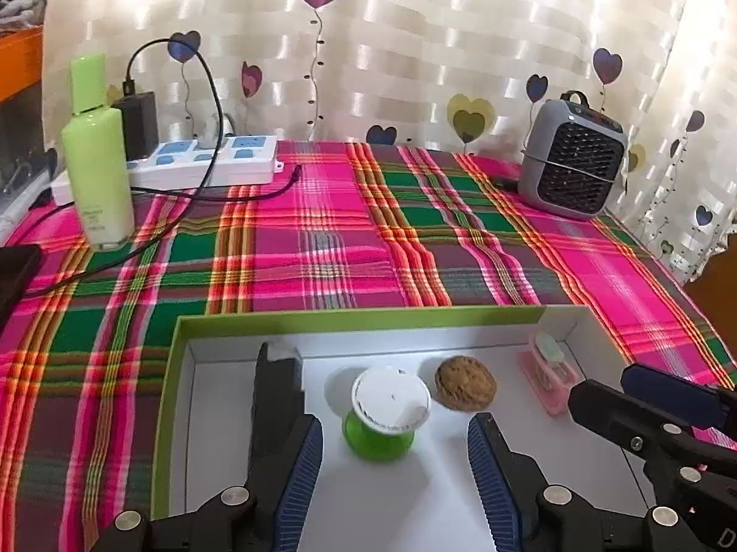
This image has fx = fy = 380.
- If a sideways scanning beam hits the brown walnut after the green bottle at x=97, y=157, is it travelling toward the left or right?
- right
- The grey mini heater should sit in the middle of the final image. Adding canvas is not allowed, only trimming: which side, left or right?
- left
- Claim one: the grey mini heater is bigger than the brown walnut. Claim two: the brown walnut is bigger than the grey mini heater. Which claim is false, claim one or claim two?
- claim two
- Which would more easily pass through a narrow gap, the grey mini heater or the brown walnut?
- the brown walnut
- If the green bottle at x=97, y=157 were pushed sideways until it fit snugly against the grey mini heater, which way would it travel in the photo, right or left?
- right
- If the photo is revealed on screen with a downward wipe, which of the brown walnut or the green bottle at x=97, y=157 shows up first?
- the green bottle
